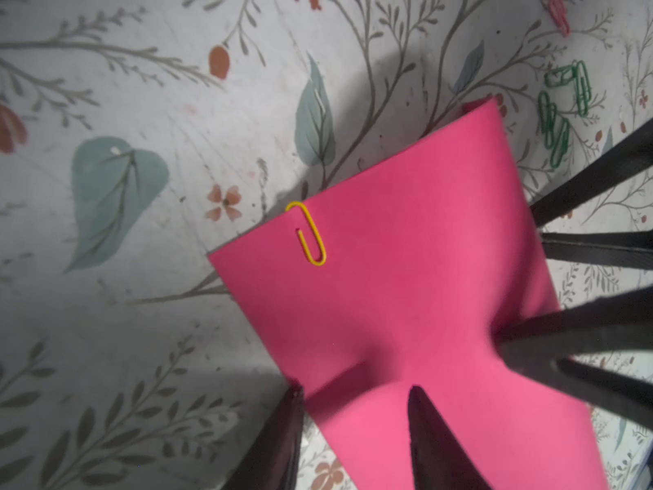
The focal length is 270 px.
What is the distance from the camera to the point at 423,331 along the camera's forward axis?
10.0 centimetres

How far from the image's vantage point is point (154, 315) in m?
0.08

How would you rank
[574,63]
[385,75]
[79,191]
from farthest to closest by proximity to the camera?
[574,63]
[385,75]
[79,191]

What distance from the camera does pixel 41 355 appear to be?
0.08 m

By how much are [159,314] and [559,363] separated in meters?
0.13

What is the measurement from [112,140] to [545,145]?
0.607 ft

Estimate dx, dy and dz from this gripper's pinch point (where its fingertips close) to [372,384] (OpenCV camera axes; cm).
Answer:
(0.8, -0.1, 0.7)

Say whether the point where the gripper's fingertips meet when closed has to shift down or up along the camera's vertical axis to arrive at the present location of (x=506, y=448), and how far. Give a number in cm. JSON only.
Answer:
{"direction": "down", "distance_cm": 3.3}

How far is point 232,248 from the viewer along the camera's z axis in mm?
87

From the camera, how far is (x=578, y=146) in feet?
0.48

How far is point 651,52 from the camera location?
0.555 ft

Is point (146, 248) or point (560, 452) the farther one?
point (560, 452)

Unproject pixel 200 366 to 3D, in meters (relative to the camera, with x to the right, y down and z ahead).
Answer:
(-0.038, 0.035, 0.088)

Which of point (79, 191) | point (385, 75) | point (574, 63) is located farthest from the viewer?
point (574, 63)

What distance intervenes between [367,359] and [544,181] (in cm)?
13.2

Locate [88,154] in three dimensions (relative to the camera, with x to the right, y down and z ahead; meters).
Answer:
(-0.059, -0.021, 0.075)

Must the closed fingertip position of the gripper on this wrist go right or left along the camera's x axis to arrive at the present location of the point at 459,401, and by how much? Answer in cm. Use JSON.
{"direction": "right", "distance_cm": 4.5}

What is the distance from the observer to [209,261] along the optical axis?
0.09 metres

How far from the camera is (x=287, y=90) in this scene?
3.56 inches

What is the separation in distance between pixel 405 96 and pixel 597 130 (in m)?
0.14

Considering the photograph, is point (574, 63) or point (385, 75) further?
point (574, 63)

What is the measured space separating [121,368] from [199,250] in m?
0.04

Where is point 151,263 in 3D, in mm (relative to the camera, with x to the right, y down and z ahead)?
(-48, 5, 82)

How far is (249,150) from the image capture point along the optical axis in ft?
0.29

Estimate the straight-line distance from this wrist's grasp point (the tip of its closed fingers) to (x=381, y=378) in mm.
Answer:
14

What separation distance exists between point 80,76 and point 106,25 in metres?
0.01
